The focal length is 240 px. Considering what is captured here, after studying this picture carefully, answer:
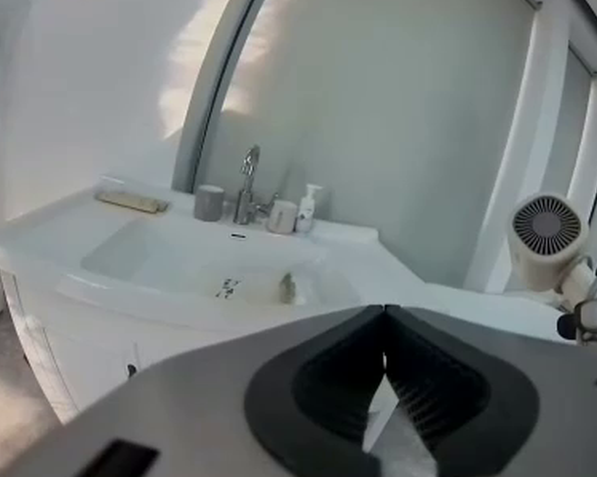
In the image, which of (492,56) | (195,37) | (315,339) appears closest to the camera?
(315,339)

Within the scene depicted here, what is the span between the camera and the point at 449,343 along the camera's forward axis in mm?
72

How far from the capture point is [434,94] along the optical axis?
865mm

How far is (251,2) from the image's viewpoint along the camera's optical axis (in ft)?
2.309

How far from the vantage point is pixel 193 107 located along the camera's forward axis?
75.9 cm

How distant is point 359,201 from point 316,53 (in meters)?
0.658

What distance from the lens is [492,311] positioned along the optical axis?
2.994 feet

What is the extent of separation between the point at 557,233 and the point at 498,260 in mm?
1342

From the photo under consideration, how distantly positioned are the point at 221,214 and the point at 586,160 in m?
2.657

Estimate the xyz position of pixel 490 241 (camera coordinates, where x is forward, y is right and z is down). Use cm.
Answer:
(113.2, 111.4, 6.6)

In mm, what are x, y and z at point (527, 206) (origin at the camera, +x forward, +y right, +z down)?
(152, 203, -21)

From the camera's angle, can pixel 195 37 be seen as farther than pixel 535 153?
No

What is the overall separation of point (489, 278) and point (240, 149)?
4.849 feet

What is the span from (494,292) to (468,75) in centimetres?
130.3

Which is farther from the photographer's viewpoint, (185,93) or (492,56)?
(492,56)

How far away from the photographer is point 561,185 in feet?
3.723

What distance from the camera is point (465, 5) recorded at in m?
0.672

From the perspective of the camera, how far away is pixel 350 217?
105.0 cm

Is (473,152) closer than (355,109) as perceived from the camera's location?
No

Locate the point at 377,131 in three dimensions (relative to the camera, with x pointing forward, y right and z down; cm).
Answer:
(92.1, 32.2, -45.8)

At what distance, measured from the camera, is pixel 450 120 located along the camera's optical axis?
0.914 metres

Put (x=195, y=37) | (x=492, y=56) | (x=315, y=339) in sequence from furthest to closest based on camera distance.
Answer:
(x=492, y=56) → (x=195, y=37) → (x=315, y=339)

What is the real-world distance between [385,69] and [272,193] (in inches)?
28.54
